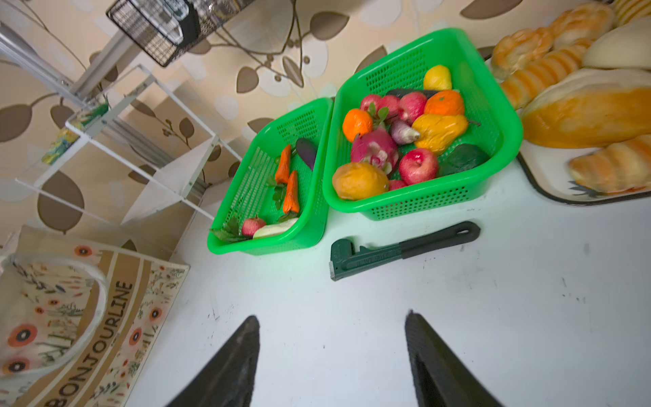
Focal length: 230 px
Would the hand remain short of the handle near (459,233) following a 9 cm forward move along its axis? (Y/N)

Y

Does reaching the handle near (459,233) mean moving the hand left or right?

Right!

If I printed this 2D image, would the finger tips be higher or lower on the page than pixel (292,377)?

Higher

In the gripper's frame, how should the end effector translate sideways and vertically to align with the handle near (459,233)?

17.6 cm right, 9.5 cm down

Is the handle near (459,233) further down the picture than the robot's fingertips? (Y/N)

N

